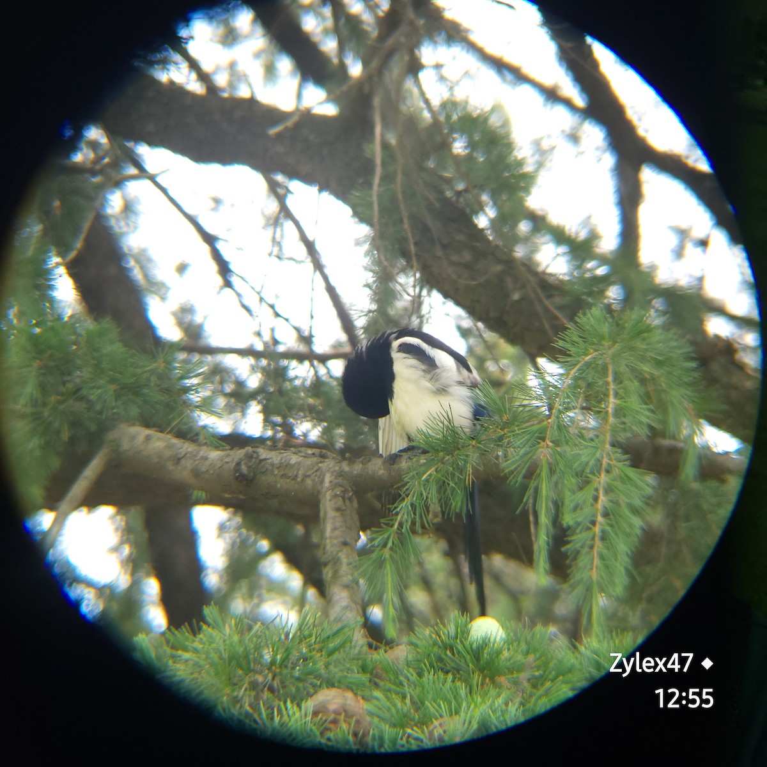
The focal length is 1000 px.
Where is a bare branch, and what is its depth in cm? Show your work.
Pixel: (625, 126)
Edges: (544, 11), (740, 241)
Size in the image = sqrt((740 - 544)^2 + (241 - 11)^2) = 302 px
True size ≈ 51.8 cm
Distance from the camera = focal length * true size / size in the image = 1000 * 51.8 / 302 = 171.5 cm
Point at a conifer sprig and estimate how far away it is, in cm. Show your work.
Pixel: (560, 456)
Edges: (376, 597), (689, 357)
Size in the image = sqrt((689 - 376)^2 + (597 - 357)^2) = 394 px
True size ≈ 41.0 cm
Distance from the camera = focal length * true size / size in the image = 1000 * 41.0 / 394 = 104.1 cm
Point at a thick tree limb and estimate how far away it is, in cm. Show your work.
Pixel: (326, 491)
Edges: (57, 480), (734, 475)
Size in the image = sqrt((734 - 57)^2 + (480 - 475)^2) = 677 px
True size ≈ 89.4 cm
Distance from the camera = focal length * true size / size in the image = 1000 * 89.4 / 677 = 132.1 cm
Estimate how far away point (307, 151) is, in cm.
176.4
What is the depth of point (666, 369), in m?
1.05
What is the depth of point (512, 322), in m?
1.66
